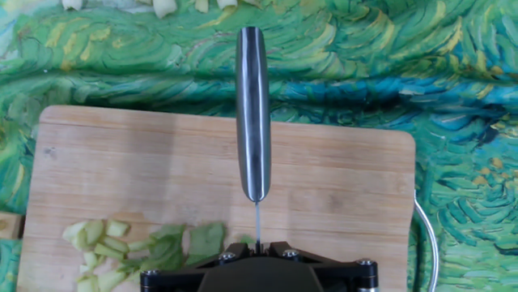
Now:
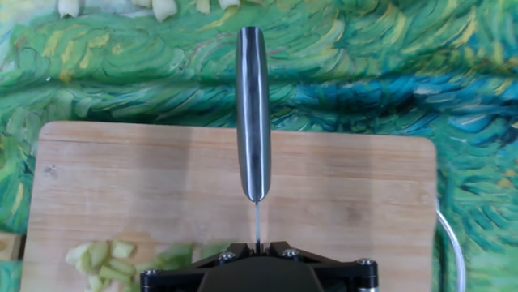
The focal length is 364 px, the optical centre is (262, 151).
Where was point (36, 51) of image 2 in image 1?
[39, 41]
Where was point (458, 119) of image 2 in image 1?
[439, 117]
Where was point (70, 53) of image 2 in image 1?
[71, 45]
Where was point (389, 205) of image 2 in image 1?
[370, 195]
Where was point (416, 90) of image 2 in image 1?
[401, 90]
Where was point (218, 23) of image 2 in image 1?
[215, 21]
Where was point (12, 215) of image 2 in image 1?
[13, 195]
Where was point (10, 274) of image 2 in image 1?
[10, 250]
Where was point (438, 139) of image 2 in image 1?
[418, 134]
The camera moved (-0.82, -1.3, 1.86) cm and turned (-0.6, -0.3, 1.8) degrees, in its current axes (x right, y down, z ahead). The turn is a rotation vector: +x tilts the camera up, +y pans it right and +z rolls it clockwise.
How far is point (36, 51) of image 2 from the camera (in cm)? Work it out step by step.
Match in image 1: (39, 41)
Lens distortion: small
With the camera's turn undone = (39, 41) rotated by (0.6, 0.3, -1.8) degrees = (38, 44)
Disparity in y = 44 − 51 = -7 px, too small to triangulate
Depth by eye ≈ 34.0 cm
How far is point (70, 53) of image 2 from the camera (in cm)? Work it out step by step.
Match in image 1: (71, 45)
Lens distortion: small
With the camera's turn undone = (71, 45) rotated by (0.6, 0.3, -1.8) degrees = (70, 47)
Disparity in y = 47 − 53 = -6 px, too small to triangulate
Depth by eye ≈ 34.0 cm
